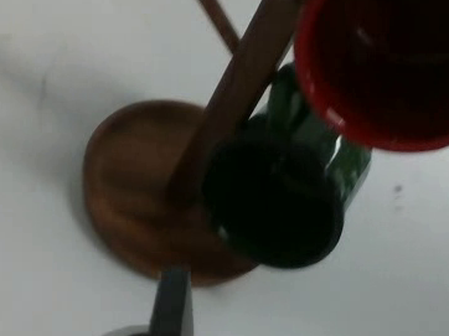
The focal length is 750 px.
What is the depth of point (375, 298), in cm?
50.8
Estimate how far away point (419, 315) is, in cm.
51.5
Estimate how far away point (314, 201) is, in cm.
41.2
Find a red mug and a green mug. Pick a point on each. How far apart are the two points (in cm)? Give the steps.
Red mug: at (411, 37), depth ≈ 39.6 cm
Green mug: at (282, 182), depth ≈ 42.5 cm
Offset in the image plane ≈ 10.0 cm
Depth offset = 42.5 - 39.6 = 2.9 cm
Total distance = √(offset in the image plane² + depth offset²) = √(10.0² + 2.9²) = 10.4 cm
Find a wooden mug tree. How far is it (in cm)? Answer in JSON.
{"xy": [146, 155], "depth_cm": 48.2}
